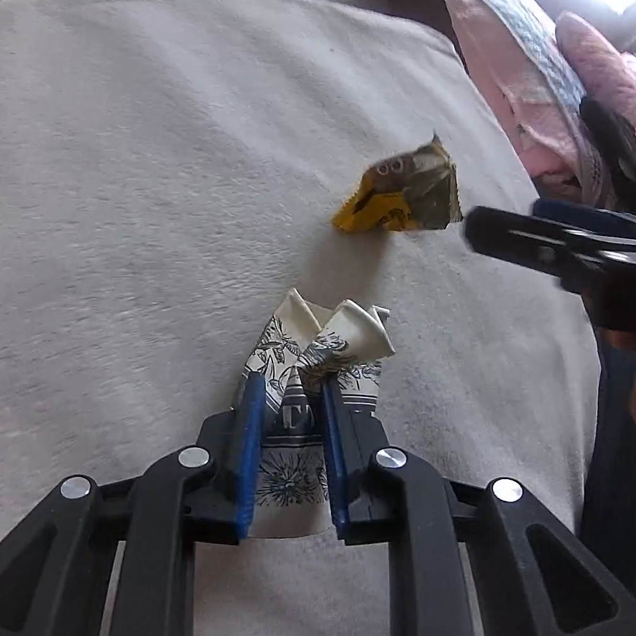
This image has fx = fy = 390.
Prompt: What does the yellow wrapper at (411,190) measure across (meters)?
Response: Looks like 0.038 meters.

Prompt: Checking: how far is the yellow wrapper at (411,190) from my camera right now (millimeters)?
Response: The yellow wrapper at (411,190) sits about 179 millimeters away.

